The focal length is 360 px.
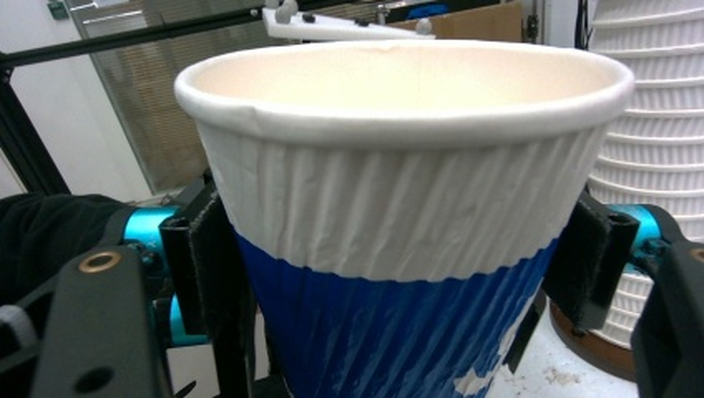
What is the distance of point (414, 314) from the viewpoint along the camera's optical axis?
0.219 ft

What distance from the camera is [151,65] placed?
2124 millimetres

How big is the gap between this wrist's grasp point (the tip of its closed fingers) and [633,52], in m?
0.168

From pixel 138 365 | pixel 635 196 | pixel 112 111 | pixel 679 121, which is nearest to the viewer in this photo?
pixel 138 365

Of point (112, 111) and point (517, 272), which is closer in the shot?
point (517, 272)

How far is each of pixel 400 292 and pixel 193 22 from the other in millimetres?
1337

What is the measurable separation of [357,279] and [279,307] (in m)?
0.020

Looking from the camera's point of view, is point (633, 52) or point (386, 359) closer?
point (386, 359)

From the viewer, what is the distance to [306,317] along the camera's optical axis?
7.1 cm

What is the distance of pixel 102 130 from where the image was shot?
2.203 metres

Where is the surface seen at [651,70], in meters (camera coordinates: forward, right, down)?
(0.177, 0.148, -0.063)

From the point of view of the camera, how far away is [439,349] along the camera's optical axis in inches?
2.84

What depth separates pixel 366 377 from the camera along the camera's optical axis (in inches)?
2.98

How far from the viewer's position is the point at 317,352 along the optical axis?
0.245 feet

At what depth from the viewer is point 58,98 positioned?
2087 millimetres

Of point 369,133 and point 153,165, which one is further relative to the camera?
point 153,165

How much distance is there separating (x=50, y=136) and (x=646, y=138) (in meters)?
2.787

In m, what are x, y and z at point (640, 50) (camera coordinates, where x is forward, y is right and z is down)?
(0.177, 0.142, -0.073)

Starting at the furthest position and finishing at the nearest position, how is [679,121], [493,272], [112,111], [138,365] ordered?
1. [112,111]
2. [679,121]
3. [493,272]
4. [138,365]

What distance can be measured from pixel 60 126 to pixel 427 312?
2751 mm

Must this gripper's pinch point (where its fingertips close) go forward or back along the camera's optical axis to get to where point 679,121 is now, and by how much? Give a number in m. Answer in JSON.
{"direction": "forward", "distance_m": 0.066}

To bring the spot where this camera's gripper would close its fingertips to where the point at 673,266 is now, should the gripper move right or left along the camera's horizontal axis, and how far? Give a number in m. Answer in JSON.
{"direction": "right", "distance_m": 0.050}

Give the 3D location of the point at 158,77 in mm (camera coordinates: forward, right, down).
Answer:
(2157, -1163, -731)

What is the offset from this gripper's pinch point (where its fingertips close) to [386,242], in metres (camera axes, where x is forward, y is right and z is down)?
(-0.054, -0.003, 0.001)

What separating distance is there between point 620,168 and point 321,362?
0.209 meters

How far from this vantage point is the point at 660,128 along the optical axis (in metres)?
0.183

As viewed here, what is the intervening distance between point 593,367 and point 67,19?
2750 mm
